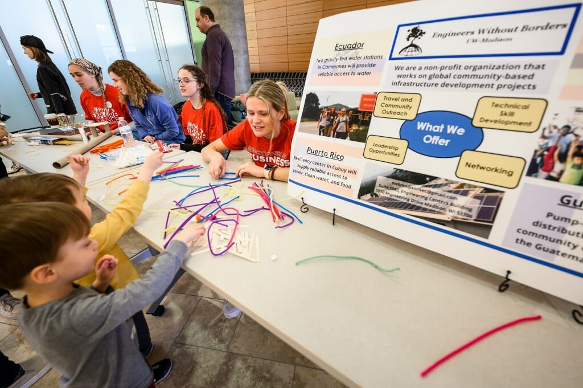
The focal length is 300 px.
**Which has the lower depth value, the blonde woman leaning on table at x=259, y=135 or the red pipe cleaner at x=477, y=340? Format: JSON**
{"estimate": "red pipe cleaner"}

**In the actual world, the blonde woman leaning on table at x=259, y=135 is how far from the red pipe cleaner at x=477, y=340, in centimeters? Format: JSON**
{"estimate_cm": 115.8}

